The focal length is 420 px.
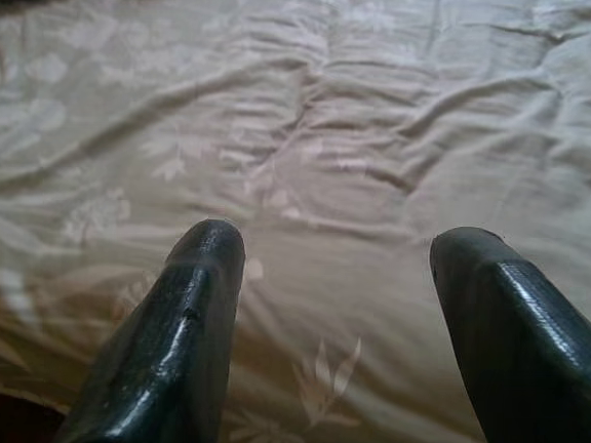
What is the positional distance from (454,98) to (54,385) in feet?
1.61

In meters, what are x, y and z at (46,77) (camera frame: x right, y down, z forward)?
(-0.292, -0.169, 0.492)

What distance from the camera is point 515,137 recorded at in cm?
41.9

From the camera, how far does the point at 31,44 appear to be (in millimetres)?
536

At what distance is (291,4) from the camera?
2.005 feet

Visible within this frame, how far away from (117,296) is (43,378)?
0.12 metres

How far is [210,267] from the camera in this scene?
0.07 metres

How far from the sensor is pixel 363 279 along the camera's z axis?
0.32m

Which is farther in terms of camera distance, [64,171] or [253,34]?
[253,34]

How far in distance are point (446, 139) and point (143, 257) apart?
0.31 metres

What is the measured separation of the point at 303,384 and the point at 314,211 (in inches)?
5.68

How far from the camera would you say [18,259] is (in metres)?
0.35

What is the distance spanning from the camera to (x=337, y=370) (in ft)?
0.96

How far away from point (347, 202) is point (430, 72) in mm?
238

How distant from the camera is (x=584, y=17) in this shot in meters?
0.58

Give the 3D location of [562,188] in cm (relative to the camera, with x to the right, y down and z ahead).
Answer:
(24.9, -3.1, 37.5)

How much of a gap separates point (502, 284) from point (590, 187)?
0.39 m

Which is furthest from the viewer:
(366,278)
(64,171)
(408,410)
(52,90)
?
(52,90)

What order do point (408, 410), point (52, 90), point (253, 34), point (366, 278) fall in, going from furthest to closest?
point (253, 34), point (52, 90), point (366, 278), point (408, 410)

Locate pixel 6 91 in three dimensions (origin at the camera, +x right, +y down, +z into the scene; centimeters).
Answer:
(-32.6, -14.6, 47.3)

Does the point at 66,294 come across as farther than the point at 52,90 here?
No

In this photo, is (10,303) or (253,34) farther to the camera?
(253,34)

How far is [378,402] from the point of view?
11.34 inches
